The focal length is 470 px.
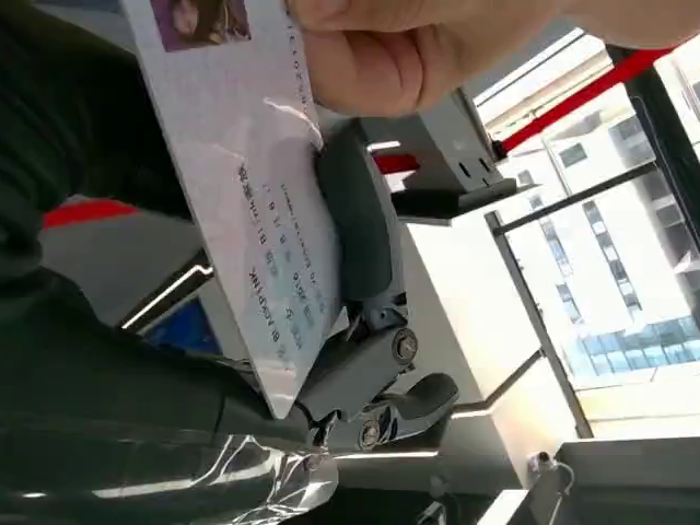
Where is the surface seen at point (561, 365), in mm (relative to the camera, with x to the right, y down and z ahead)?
(1786, 873, 3889)

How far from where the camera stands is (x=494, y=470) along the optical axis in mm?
3231

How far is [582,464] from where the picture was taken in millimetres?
3434

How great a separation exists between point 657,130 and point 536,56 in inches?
38.24

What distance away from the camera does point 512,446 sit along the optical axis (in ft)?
10.458

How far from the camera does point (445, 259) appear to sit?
3.493 metres

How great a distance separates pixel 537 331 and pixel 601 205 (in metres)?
1.162

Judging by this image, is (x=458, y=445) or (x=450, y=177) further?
(x=458, y=445)

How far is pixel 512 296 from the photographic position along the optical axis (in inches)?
153.12

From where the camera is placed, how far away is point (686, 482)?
117.97 inches

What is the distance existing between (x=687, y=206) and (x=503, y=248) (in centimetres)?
147.7

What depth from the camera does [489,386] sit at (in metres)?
3.289

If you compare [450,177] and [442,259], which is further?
[442,259]

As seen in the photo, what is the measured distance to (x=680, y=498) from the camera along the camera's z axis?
117.50 inches

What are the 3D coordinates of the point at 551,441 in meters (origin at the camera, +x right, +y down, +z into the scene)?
(1.539, 1.365, 3.509)

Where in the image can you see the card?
[258, 208]

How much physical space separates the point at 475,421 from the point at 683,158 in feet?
7.196
